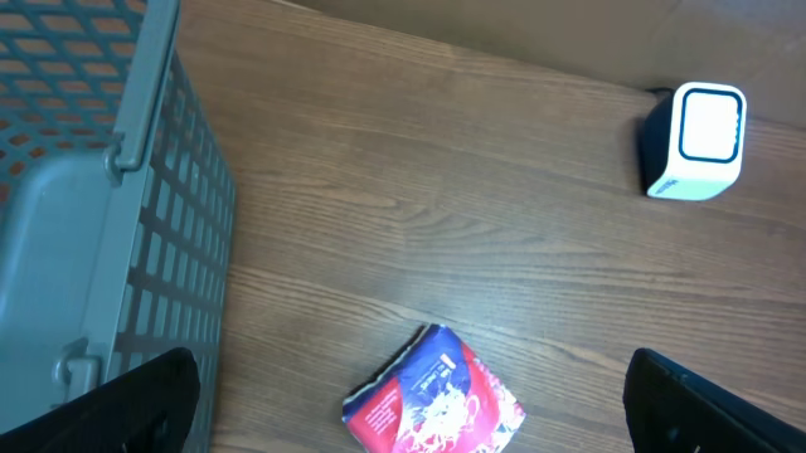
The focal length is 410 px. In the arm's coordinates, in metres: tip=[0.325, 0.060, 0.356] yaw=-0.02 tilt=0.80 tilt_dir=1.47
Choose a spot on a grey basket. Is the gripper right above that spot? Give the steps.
Grey basket: pixel (119, 188)
Spot straight below the gripper: (373, 370)
Offset right in the picture: about -0.138 m
Offset up in the picture: about 0.087 m
Picture right, in the arm's axes = (cos(yaw), sin(yaw)) = (cos(-0.02), sin(-0.02)) = (1.000, -0.020)
Picture up, in the arm's axes = (-sin(yaw), cos(yaw)) = (0.020, 1.000)
Move = offset right * picture right + offset up * picture up = -0.138 * (1.000, -0.020) + 0.087 * (0.020, 1.000) = (-0.136, 0.090) m
Goal = tip + move = (0.325, 0.060) + (-0.136, 0.090) = (0.189, 0.150) m
Length of the move = sqrt((-0.136)^2 + 0.090^2) = 0.163 m
Lined up (within 0.02 m)? 0.163 >= 0.02, so no
